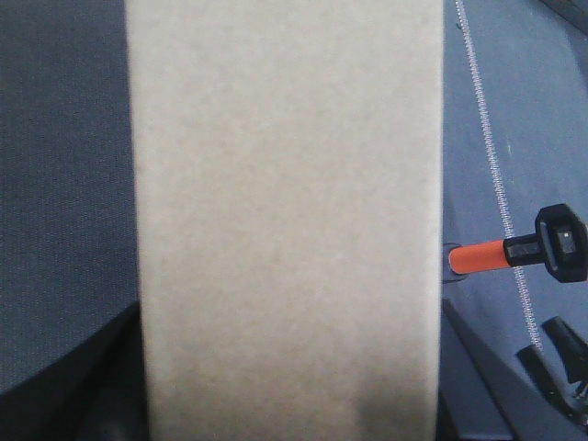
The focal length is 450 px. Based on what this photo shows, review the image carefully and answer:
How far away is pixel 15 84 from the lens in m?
0.307

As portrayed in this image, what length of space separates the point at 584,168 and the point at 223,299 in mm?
1021

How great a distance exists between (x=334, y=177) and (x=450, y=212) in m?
0.548

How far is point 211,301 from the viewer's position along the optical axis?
69mm

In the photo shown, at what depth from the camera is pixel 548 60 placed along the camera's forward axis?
90.8 cm

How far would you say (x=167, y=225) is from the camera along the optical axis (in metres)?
0.069

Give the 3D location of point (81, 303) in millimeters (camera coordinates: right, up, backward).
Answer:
(-132, -68, -300)

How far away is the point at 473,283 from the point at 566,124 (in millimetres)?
508

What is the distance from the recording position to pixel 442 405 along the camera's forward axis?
69 mm

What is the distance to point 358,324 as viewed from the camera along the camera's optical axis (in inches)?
2.72

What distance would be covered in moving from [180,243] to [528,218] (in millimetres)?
751

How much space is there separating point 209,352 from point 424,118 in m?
0.048

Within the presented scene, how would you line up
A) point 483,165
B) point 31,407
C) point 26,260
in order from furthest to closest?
point 483,165 > point 26,260 > point 31,407

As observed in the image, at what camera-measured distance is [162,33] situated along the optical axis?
0.218ft

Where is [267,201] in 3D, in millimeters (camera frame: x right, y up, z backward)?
(-2, 0, -69)

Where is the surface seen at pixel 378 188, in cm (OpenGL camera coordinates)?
(1.4, 0.2, -6.8)

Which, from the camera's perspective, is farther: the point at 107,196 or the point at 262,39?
the point at 107,196

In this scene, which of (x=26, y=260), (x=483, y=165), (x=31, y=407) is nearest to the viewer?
(x=31, y=407)

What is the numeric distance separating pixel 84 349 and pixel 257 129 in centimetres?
4.7

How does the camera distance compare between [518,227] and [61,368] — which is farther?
[518,227]

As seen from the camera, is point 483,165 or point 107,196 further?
point 483,165

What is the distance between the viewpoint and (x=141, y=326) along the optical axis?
0.292ft

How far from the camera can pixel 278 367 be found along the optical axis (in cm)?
7.0
